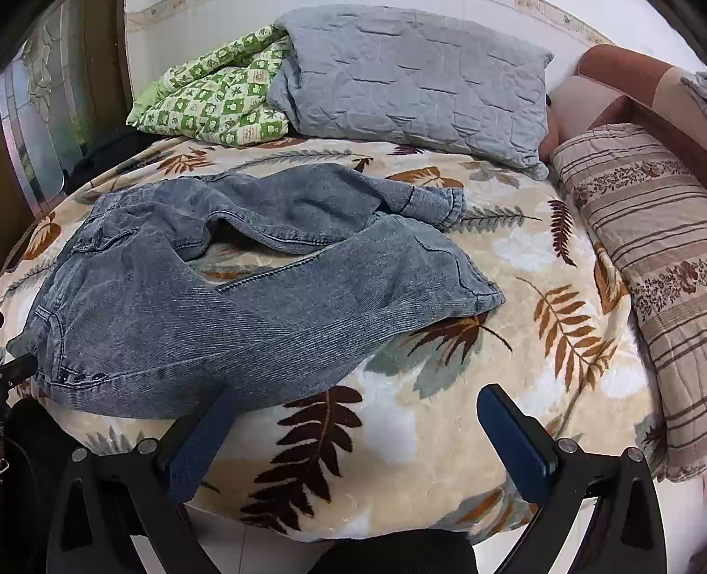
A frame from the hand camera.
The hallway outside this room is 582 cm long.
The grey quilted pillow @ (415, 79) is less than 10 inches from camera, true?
no
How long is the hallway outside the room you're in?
The hallway is 582 cm long.
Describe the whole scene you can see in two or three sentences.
A grey denim garment lies spread out on a cream cover printed with brown and grey leaves. Behind it are a bunched green and white patterned cloth and a large grey quilted pillow or folded quilt, with a striped brown cushion on the right. Black gripper fingers with dark blue inner pads reach in from the bottom of the view.
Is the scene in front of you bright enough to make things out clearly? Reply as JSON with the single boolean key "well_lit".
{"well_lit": true}
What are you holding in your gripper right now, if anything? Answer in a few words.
Nothing, it's empty
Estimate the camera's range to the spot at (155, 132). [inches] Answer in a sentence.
The range from the camera to the spot at (155, 132) is 19.9 inches.
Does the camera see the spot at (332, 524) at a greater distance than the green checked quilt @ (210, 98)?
no
